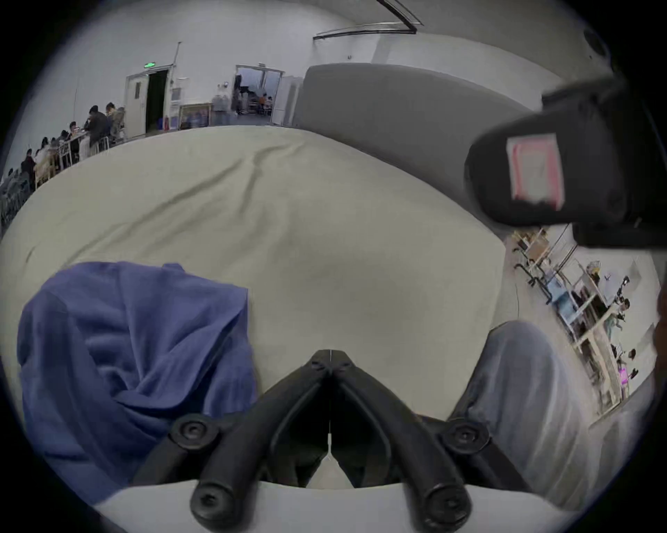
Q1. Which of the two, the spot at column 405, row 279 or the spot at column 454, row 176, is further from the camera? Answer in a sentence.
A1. Of the spot at column 405, row 279 and the spot at column 454, row 176, the one sitting further away is the spot at column 454, row 176.

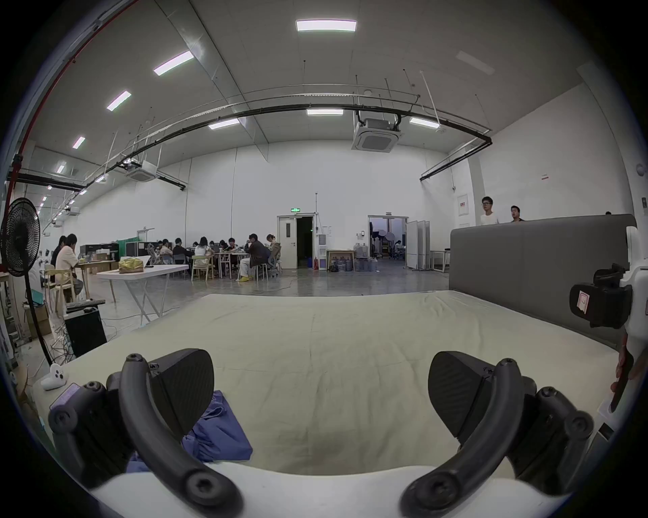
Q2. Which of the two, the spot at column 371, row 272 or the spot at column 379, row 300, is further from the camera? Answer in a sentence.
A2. Of the spot at column 371, row 272 and the spot at column 379, row 300, the one sitting further away is the spot at column 371, row 272.

